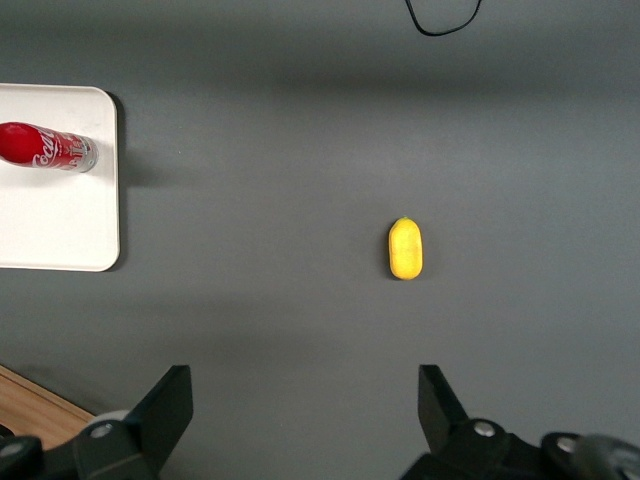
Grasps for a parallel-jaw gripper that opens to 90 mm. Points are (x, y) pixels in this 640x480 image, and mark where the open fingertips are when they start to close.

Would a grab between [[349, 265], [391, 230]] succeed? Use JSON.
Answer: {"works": false, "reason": "finger_hits_object"}

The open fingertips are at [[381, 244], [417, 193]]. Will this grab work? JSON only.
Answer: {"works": false, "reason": "slips"}

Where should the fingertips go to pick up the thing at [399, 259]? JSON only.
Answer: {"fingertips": [[380, 249], [425, 245]]}

